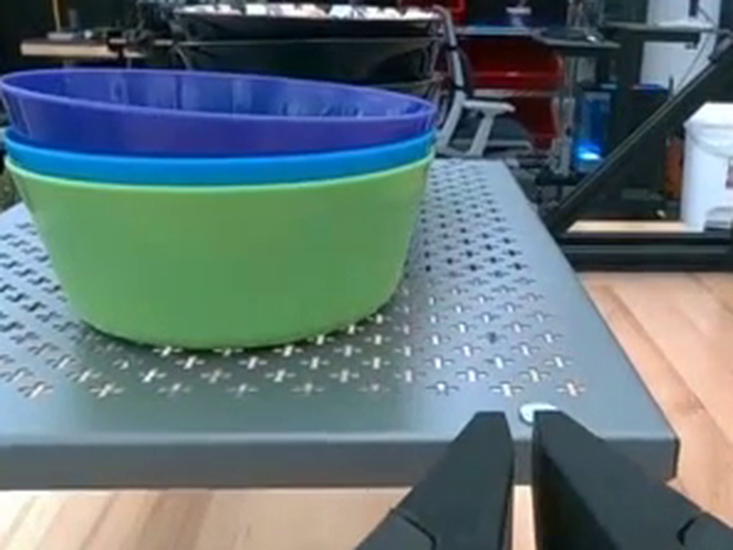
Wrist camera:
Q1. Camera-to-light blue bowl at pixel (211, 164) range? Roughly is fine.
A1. 7 inches

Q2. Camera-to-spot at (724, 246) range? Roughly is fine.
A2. 31 inches

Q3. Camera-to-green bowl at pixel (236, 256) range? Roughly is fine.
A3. 8 inches

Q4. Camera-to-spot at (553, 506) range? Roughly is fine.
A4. 4 inches

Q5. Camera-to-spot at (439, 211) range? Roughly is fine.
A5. 14 inches

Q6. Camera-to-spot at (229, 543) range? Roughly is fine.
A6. 15 inches

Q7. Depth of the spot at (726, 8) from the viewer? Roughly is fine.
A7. 173 inches

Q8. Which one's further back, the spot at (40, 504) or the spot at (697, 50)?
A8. the spot at (697, 50)

